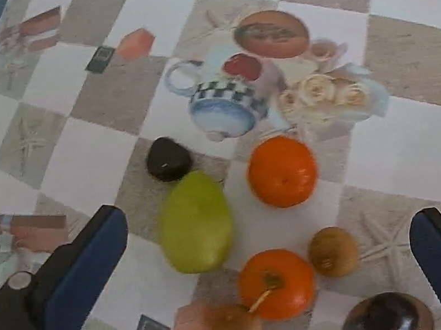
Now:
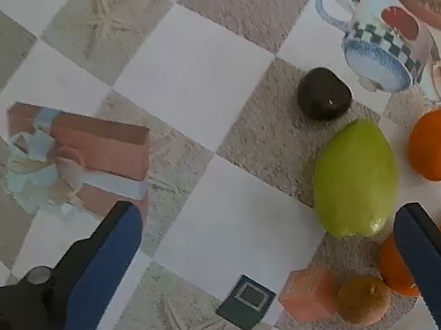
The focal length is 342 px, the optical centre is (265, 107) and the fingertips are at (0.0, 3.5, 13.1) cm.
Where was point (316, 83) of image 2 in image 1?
[154, 153]
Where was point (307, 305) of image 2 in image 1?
out of view
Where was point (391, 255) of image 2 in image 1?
[251, 285]
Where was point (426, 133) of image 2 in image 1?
[252, 168]
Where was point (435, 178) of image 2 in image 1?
[284, 205]
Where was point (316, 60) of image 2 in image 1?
[167, 130]
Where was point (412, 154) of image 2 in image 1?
[256, 189]
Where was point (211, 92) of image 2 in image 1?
[98, 179]
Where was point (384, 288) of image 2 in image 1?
[245, 315]
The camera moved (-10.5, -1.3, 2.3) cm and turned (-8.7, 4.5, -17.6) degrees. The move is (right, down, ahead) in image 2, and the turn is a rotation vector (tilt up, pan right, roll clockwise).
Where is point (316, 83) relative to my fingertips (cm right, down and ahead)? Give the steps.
Match in image 1: (154, 153)
Lens distortion: small
With the camera's turn undone = (154, 153) rotated by (8.7, -4.5, 17.6) degrees = (123, 61)
Parallax in x = 123 − 316 = -193 px
Pixels from centre = 123 − 265 = -142 px
Depth = (focal length × move right − pixels from centre × move ahead) ÷ parallax = (342 × (-10.5) − (-142) × 2.3) ÷ (-193) = (-3591 − (-326.6)) ÷ (-193) = -3264.4 ÷ (-193) = 16.9 cm
Right of the camera = (x − centre x) × depth ÷ focal length = (316 − 265) × 16.9 ÷ 342 = 2.5 cm
Down from the camera = (y − centre y) × depth ÷ focal length = (83 − 107) × 16.9 ÷ 342 = -1.2 cm
Offset = (right, down, depth) − fingertips = (2.5, -1.2, 16.9) − (0.0, 3.5, 13.1) = (2.5, -4.7, 3.8) cm
Between the fingers? no
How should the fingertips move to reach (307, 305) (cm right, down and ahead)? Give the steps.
Match in image 1: out of view, so can't triangulate
Estimated depth ≈ 14.8 cm
Right of the camera ≈ 2.1 cm
Down from the camera ≈ 9.8 cm
Offset = (right, down, depth) − fingertips = (2.1, 9.8, 14.8) − (0.0, 3.5, 13.1) = (2.1, 6.3, 1.7) cm
Between the fingers? no
